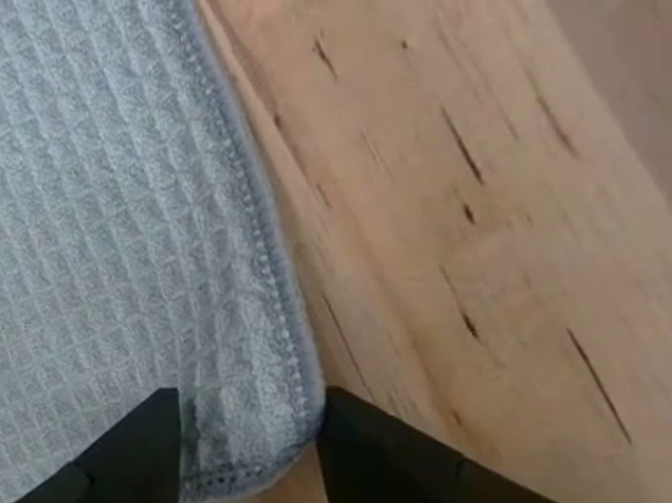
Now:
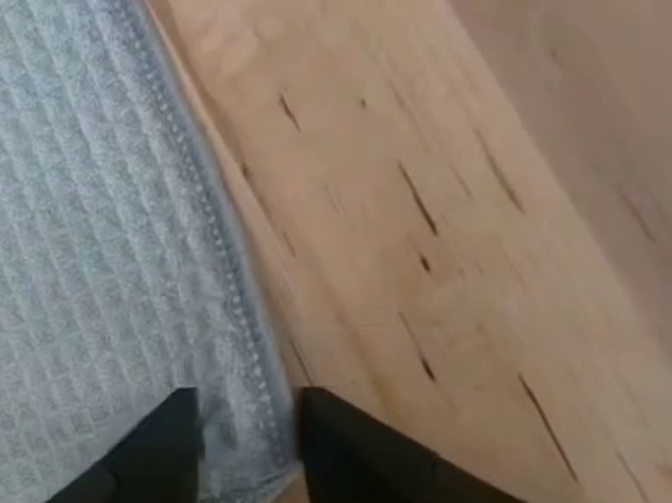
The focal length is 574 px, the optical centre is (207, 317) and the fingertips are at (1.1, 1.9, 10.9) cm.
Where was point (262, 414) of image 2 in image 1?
[288, 378]
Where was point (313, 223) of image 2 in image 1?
[348, 173]
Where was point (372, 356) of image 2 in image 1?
[410, 311]
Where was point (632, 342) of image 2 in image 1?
out of view
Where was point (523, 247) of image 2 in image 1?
[575, 194]
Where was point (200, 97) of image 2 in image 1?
[231, 45]
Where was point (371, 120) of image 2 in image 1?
[412, 61]
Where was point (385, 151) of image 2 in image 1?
[426, 96]
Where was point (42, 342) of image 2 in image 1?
[69, 305]
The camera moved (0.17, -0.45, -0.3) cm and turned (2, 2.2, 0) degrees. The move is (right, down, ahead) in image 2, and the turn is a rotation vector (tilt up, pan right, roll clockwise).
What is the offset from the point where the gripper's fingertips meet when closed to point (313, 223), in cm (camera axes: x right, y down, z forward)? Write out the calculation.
In image 1: (348, 173)
Lens distortion: small
Without the rotation = (348, 173) rotated by (-2, -2.2, 0) degrees = (324, 195)
Parallax in y = 195 - 223 = -28 px
Pixels from centre = 195 - 317 = -122 px
Depth = (focal length * move down - pixels from centre * move ahead) / parallax = (574 * (-0.45) - (-122) * (-0.3)) / (-28) = (-258.3 - 36.6) / (-28) = -294.9 / (-28) = 10.5 cm
Right of the camera = (x - centre x) * depth / focal length = (313 - 207) * 10.5 / 574 = 1.9 cm
Down from the camera = (y - centre y) * depth / focal length = (223 - 317) * 10.5 / 574 = -1.7 cm
From the fingertips = (right, down, depth) - fingertips = (1.9, -1.7, 10.5) - (1.1, 1.9, 10.9) = (0.8, -3.6, -0.4) cm
Between the fingers? no
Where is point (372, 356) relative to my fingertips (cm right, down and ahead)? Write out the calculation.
In image 1: (410, 311)
Lens distortion: small
Without the rotation = (410, 311) rotated by (-2, -2.2, 0) degrees = (386, 331)
Parallax in y = 331 - 356 = -25 px
Pixels from centre = 331 - 317 = 14 px
Depth = (focal length * move down - pixels from centre * move ahead) / parallax = (574 * (-0.45) - 14 * (-0.3)) / (-25) = (-258.3 - (-4.2)) / (-25) = -254.1 / (-25) = 10.2 cm
Right of the camera = (x - centre x) * depth / focal length = (372 - 207) * 10.2 / 574 = 2.9 cm
Down from the camera = (y - centre y) * depth / focal length = (356 - 317) * 10.2 / 574 = 0.7 cm
From the fingertips = (right, down, depth) - fingertips = (2.9, 0.7, 10.2) - (1.1, 1.9, 10.9) = (1.8, -1.2, -0.7) cm
Between the fingers? maybe
